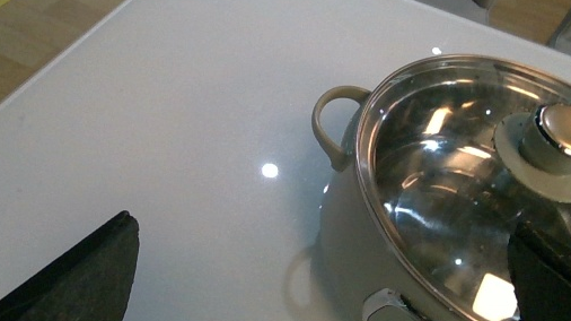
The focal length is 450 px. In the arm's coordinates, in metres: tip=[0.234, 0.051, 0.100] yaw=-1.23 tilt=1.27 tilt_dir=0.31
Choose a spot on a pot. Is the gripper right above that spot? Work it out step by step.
Pot: at (395, 265)
Where the gripper would land: below the image
Gap right in the image ≈ 0.079 m
Gap up in the image ≈ 0.071 m
Image right, in the arm's axes = (cos(yaw), sin(yaw)) = (cos(-1.23), sin(-1.23)) = (0.334, -0.942)
Image up, in the arm's axes = (-sin(yaw), cos(yaw)) = (0.942, 0.334)
Move = gap right × image right + gap up × image up = 0.079 × (0.334, -0.942) + 0.071 × (0.942, 0.334) = (0.093, -0.051) m
New position = tip + move = (0.234, 0.051) + (0.093, -0.051) = (0.327, 0.000) m
Length of the move = √(0.093² + (-0.051)²) = 0.106 m
Lined up (within 0.02 m)? 0.106 ≥ 0.02, so no
